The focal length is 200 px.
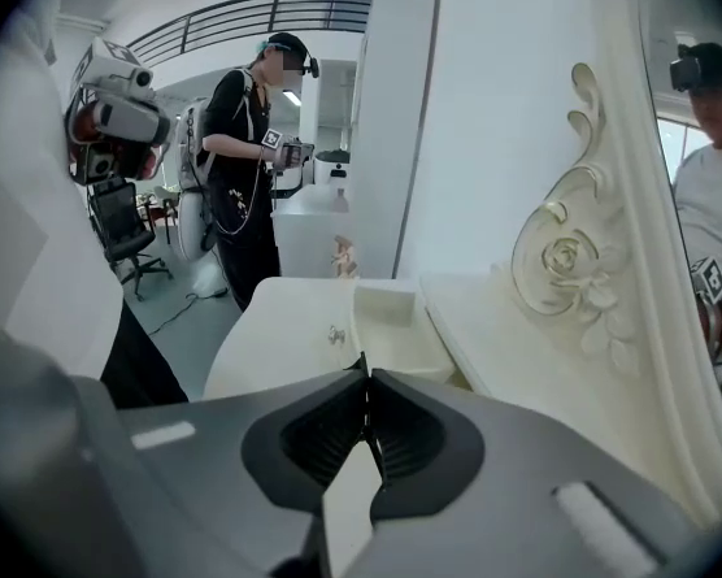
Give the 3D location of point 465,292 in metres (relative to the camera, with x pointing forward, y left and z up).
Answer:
(0.258, -0.149, -0.006)

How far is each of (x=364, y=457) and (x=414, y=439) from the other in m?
0.164

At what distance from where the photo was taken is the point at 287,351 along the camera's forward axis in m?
0.281

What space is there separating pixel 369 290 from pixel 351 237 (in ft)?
2.214

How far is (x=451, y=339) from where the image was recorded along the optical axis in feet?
0.643

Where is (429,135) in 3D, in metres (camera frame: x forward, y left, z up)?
(0.602, -0.256, 0.587)

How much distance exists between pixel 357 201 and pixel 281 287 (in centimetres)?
59.4

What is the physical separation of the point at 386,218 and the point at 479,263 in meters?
0.576

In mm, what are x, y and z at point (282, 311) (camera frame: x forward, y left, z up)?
(345, 143, -41)

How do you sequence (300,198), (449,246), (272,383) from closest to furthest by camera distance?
1. (272,383)
2. (449,246)
3. (300,198)

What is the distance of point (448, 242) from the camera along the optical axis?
531 mm

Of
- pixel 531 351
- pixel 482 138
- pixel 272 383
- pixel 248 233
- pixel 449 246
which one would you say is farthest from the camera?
pixel 248 233

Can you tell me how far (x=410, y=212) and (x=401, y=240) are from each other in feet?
0.514

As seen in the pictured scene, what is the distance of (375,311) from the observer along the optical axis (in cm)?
30.4

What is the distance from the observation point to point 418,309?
0.299m

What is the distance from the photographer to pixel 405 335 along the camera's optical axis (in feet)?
0.953

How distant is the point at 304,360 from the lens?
0.272 meters

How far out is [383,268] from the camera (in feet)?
3.380

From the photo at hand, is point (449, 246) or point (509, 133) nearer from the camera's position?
point (509, 133)

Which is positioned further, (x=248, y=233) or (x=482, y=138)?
(x=248, y=233)

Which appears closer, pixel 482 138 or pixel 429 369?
pixel 429 369

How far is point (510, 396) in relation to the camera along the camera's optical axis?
139mm

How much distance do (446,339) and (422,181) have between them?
70.7cm
